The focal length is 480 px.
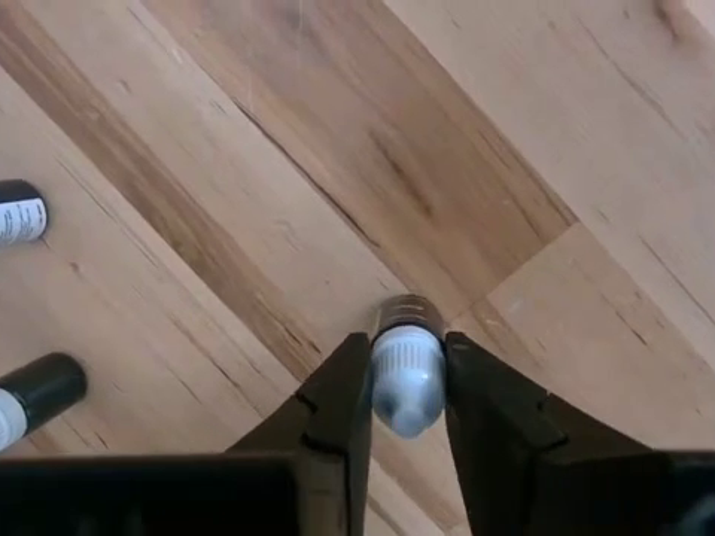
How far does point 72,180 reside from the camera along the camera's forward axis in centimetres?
14.4

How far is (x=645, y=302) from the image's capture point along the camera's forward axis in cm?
11.7

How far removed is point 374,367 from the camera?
0.326 feet

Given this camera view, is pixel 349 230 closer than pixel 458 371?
No

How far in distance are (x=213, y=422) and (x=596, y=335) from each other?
0.382 feet

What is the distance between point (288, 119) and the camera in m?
0.13

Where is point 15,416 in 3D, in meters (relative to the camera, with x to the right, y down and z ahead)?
(-0.097, 0.042, 0.136)

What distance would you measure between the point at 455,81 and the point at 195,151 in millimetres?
72

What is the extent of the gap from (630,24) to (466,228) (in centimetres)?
5.7

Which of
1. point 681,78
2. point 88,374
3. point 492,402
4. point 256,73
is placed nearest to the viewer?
point 492,402

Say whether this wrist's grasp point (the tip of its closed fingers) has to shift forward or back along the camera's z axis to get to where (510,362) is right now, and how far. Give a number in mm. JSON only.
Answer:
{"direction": "forward", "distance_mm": 19}

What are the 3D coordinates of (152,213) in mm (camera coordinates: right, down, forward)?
(-60, -16, 141)

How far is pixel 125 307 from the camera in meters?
0.15

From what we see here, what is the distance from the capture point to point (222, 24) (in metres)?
0.12

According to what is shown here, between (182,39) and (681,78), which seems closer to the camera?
(681,78)

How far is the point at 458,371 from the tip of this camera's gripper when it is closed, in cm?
2.3

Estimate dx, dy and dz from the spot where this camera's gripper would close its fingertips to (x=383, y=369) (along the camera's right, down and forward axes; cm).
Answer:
(-0.7, 0.1, -1.3)

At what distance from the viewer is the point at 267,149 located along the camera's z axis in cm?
12.9

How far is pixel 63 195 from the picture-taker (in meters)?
0.15

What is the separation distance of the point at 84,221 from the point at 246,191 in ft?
0.18

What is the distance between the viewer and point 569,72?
109 mm

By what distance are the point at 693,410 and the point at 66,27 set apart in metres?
0.20

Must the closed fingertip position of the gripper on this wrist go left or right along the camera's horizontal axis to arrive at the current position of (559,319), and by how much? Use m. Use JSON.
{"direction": "right", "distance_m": 0.040}

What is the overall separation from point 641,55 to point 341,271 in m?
0.09

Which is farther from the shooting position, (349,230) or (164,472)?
(349,230)

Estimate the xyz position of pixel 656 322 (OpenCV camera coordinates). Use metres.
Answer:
(0.074, 0.014, 0.117)

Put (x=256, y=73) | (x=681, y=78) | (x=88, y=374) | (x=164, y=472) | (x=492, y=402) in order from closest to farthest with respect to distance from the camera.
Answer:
(x=164, y=472) → (x=492, y=402) → (x=681, y=78) → (x=256, y=73) → (x=88, y=374)
